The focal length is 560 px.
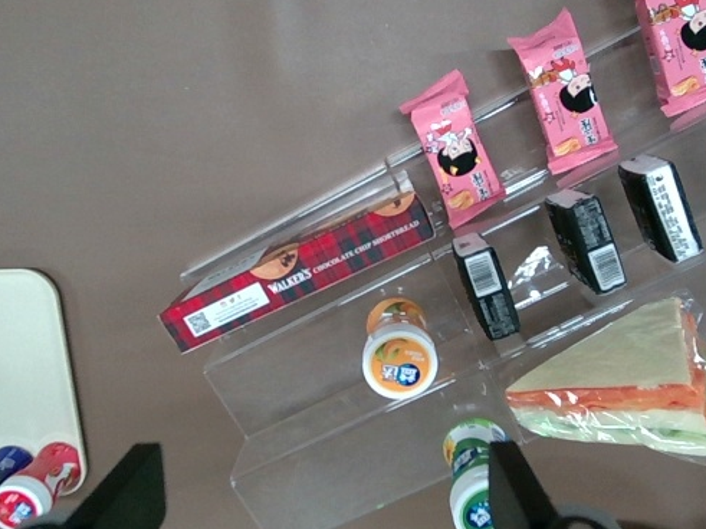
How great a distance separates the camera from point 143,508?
13.0 centimetres

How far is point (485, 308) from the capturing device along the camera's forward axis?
42.1cm

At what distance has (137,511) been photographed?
0.13 m

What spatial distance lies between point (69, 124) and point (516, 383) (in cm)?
48.3

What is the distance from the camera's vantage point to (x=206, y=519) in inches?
25.65

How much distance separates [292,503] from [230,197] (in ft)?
0.96

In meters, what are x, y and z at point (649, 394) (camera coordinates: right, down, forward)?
(0.181, 0.080, 0.334)

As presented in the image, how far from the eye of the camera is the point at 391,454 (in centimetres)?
45.1

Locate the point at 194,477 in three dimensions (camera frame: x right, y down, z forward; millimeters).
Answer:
(-180, 244, 638)

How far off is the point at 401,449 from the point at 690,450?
207mm

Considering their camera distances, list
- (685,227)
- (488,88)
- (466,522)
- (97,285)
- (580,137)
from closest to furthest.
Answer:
(466,522)
(685,227)
(580,137)
(488,88)
(97,285)

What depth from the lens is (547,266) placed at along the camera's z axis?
551 millimetres

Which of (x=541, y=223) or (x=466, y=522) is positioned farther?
(x=541, y=223)

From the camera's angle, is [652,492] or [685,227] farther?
[652,492]

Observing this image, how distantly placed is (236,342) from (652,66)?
470mm

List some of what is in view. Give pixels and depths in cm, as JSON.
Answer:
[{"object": "green-lidded jar", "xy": [475, 508], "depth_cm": 36.1}]

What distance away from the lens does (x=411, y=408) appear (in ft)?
1.45

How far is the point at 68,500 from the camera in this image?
65.7 centimetres
